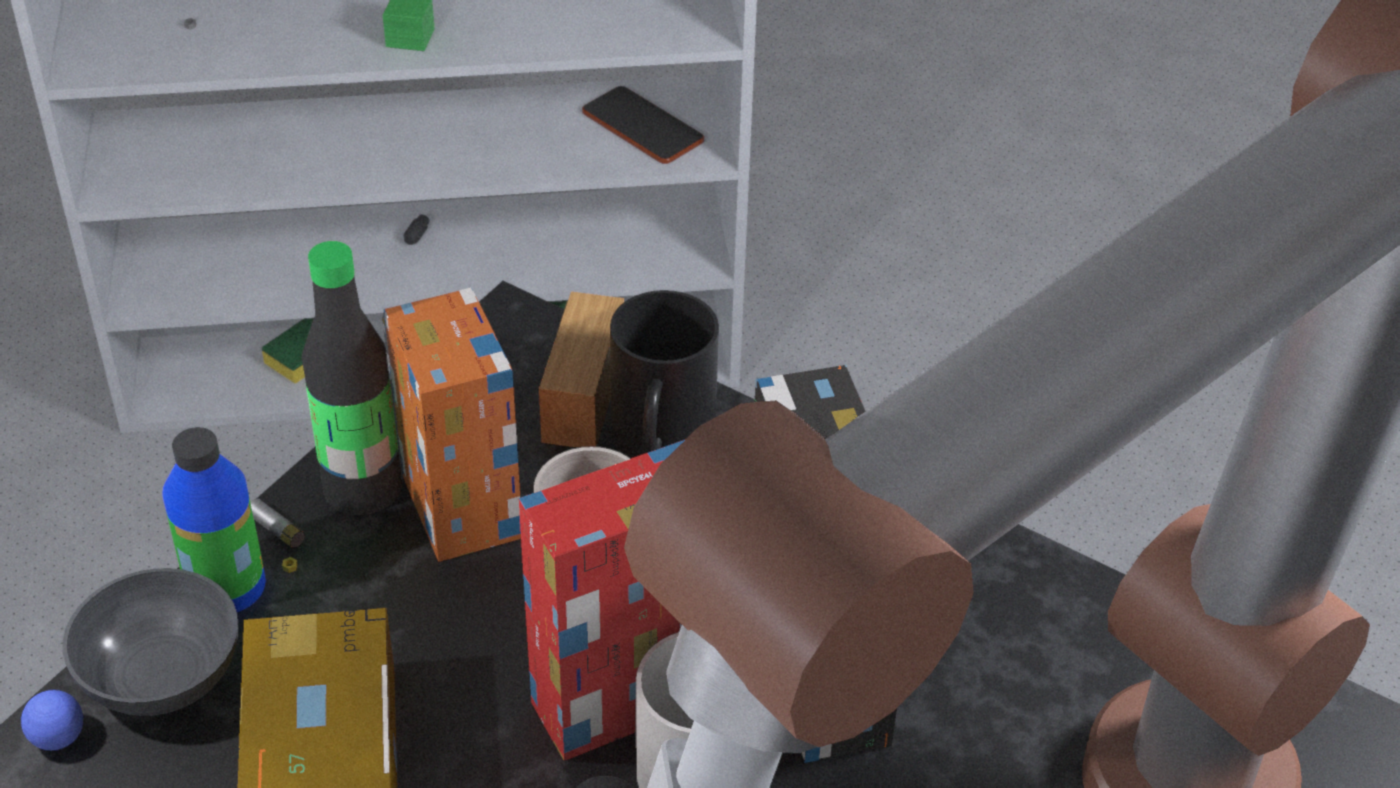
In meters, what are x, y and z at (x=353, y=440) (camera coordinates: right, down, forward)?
(-0.251, 0.034, 1.486)

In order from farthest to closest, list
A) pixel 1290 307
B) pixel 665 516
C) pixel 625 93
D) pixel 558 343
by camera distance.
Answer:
pixel 625 93 > pixel 558 343 > pixel 1290 307 > pixel 665 516

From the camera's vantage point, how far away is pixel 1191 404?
278.9 cm

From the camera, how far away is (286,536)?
150.9 centimetres

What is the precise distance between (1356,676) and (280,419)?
140.9cm

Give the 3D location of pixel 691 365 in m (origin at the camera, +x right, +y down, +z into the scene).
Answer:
(-0.006, -0.021, 1.515)

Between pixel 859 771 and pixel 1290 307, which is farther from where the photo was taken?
pixel 859 771

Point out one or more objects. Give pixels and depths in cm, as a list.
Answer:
- bowl [151, 641]: 144.6 cm
- box [455, 422]: 141.9 cm

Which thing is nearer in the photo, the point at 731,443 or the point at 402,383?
the point at 731,443

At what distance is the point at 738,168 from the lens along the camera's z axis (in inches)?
99.72

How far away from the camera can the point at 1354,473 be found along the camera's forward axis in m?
1.13

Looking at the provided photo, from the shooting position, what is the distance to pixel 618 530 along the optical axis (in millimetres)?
1254

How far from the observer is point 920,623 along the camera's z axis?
89.0 cm

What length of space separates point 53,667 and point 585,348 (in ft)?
3.74

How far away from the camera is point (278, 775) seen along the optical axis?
129.7 centimetres

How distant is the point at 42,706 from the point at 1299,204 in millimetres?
875

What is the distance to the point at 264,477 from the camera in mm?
2659

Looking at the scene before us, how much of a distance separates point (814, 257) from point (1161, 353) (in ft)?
6.82
